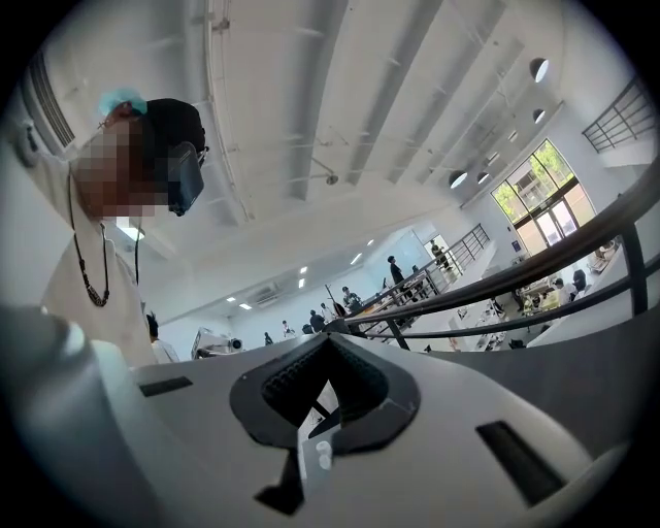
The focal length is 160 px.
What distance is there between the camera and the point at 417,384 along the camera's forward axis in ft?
0.17

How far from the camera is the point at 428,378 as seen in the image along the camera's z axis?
53 mm
